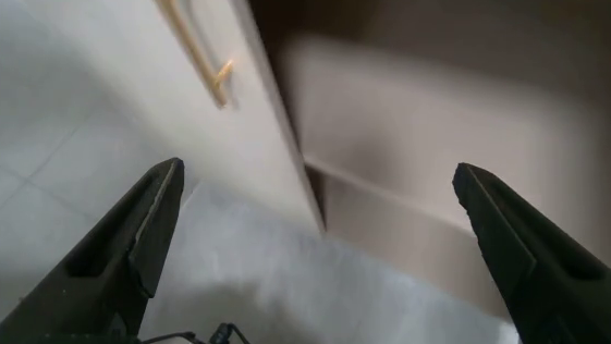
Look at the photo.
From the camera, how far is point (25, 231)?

64.6 cm.

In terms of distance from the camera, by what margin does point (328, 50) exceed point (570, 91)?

10.0 cm.

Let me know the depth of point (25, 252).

66.1 cm.

